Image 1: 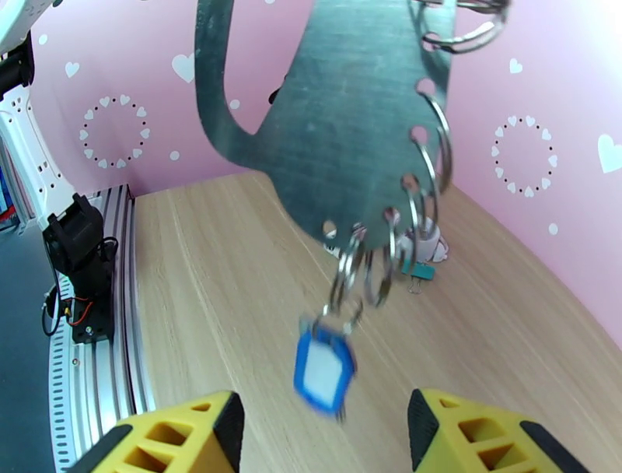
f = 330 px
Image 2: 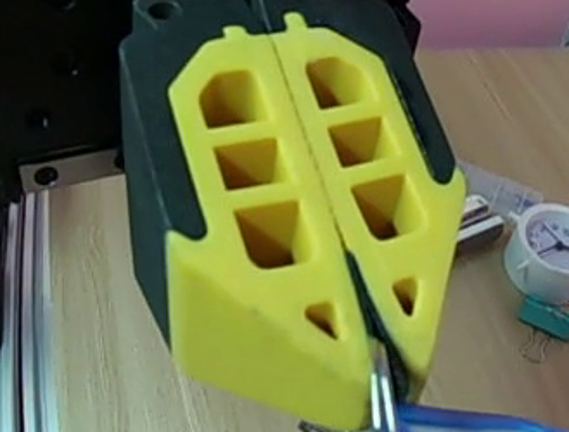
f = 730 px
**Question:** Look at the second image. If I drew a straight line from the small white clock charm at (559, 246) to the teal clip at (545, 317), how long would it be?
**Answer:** 7.1 cm

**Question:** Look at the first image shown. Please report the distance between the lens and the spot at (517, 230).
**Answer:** 60.9 cm

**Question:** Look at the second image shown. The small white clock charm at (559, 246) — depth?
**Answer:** 62.2 cm

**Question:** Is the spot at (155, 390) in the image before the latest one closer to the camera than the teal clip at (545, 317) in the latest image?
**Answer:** Yes

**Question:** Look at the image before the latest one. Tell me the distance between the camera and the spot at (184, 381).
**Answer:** 32.7 cm

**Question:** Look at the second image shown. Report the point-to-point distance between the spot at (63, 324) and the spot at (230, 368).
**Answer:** 47.8 cm

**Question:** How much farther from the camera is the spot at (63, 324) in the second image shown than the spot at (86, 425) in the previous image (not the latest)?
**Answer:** 31.0 cm

